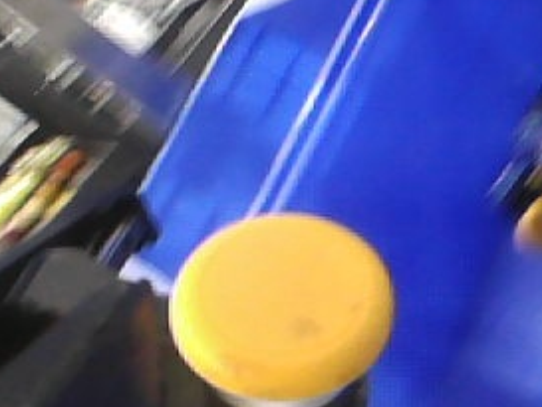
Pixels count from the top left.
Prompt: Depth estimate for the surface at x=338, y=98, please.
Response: About 645 millimeters.

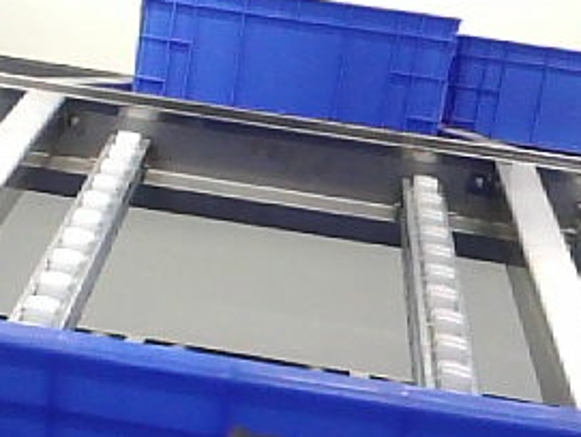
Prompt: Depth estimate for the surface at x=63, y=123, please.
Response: About 1070 millimeters.

